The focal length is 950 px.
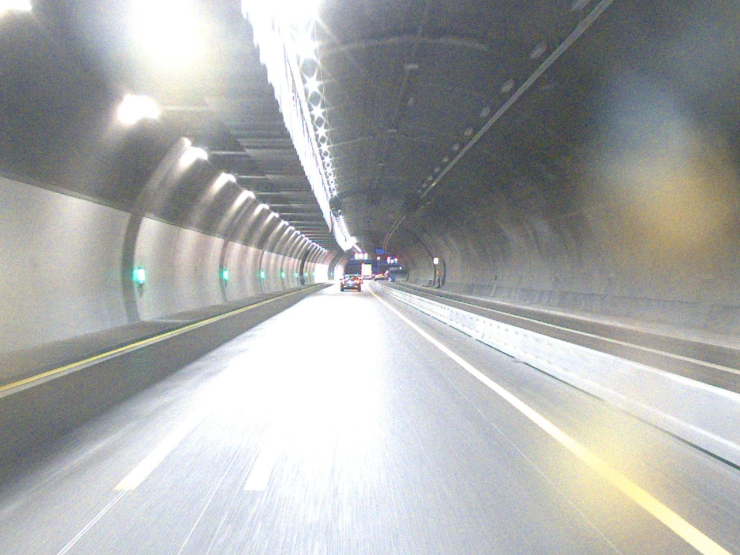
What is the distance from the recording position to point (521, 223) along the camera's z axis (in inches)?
2093

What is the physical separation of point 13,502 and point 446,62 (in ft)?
85.0

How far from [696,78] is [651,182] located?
819cm

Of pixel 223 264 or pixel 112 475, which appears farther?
pixel 223 264

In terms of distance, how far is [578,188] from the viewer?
38.0m

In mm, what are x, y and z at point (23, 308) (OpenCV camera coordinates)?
(-6672, 564, 18189)

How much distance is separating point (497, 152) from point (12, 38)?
31.6m

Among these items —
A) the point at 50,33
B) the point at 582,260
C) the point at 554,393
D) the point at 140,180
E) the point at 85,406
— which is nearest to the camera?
the point at 85,406

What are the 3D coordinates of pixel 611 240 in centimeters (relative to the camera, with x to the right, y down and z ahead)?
(956, -140, 3747)

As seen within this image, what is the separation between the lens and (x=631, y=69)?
24281 millimetres

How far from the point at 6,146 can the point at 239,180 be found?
76.2 feet

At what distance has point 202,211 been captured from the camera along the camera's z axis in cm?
3657

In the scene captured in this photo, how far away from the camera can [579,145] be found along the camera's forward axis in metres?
33.5

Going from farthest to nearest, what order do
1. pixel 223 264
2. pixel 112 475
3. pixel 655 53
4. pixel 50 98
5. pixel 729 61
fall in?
pixel 223 264, pixel 655 53, pixel 729 61, pixel 50 98, pixel 112 475

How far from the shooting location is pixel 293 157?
98.6ft

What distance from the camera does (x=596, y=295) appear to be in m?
39.9

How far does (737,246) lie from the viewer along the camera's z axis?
25612mm

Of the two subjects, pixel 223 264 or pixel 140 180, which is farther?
pixel 223 264

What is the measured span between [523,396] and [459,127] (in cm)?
3031

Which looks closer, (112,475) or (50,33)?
(112,475)

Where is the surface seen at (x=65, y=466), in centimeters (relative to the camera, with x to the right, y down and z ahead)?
(-246, 146, 764)

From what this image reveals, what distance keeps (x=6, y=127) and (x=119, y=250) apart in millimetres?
10490

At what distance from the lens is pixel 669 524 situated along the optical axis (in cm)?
601
